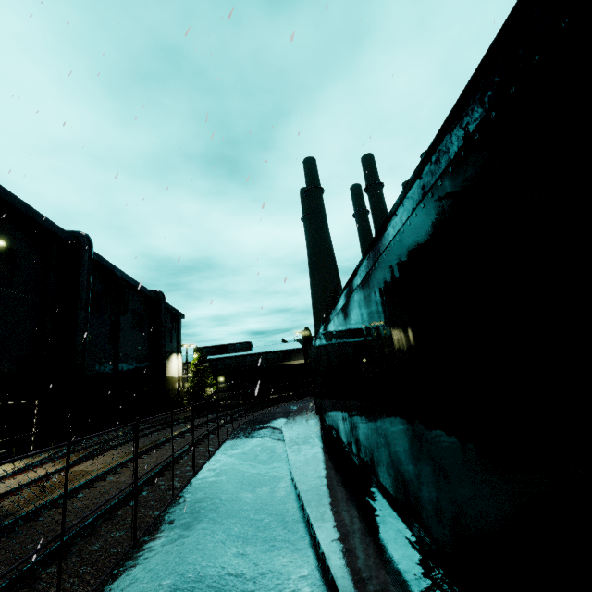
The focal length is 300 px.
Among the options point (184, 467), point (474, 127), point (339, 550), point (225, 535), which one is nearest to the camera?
point (474, 127)

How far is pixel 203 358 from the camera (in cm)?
4972

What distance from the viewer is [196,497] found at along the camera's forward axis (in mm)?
7578

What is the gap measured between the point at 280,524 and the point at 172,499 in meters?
2.92

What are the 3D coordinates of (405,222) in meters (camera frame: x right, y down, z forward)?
(0.85, -0.57, 2.30)

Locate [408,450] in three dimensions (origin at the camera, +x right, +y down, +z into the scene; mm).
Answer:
(1055, 1455, 2779)

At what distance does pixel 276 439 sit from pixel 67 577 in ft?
34.3

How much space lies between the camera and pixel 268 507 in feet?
23.6

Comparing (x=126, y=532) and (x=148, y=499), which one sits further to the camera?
(x=148, y=499)

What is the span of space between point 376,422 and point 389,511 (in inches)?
107

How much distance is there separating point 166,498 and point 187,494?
0.55 meters

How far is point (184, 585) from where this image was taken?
4258 millimetres

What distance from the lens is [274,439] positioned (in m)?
14.2

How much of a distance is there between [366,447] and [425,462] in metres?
2.15

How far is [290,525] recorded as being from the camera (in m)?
6.16

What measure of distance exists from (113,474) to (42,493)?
75.2 inches

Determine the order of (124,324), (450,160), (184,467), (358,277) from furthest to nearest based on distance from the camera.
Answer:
(124,324), (184,467), (358,277), (450,160)

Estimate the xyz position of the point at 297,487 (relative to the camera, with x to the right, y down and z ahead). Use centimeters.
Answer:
(3, 454, 700)

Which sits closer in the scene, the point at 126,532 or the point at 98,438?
the point at 126,532

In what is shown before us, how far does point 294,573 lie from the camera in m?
4.66

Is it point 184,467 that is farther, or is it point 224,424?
point 224,424

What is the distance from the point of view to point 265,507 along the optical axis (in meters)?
7.21

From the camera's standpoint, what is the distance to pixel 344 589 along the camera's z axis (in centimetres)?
350
